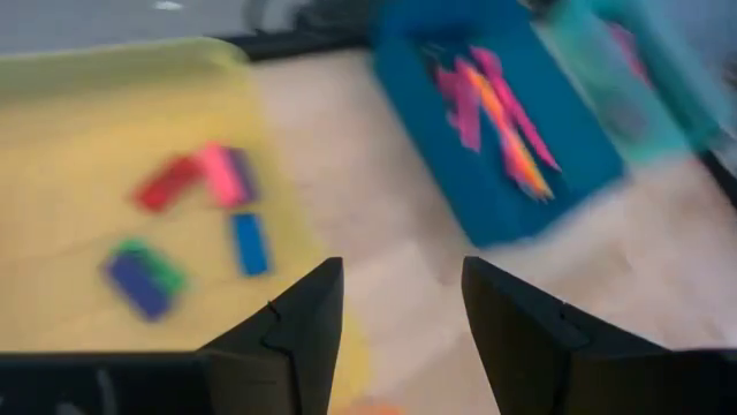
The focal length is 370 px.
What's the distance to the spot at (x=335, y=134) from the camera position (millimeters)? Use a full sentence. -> Measured from the camera, the spot at (x=335, y=134) is 348 mm away.
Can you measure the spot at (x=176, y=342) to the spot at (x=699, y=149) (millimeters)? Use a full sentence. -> The actual distance between the spot at (x=176, y=342) and the spot at (x=699, y=149) is close to 745 mm.
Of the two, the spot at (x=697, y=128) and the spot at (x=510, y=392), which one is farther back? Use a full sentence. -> In this photo, of the spot at (x=697, y=128) and the spot at (x=510, y=392), the more distant one is the spot at (x=697, y=128).
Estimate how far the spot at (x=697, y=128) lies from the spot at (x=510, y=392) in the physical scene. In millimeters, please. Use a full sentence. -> The 3D distance between the spot at (x=510, y=392) and the spot at (x=697, y=128) comes to 698 mm.
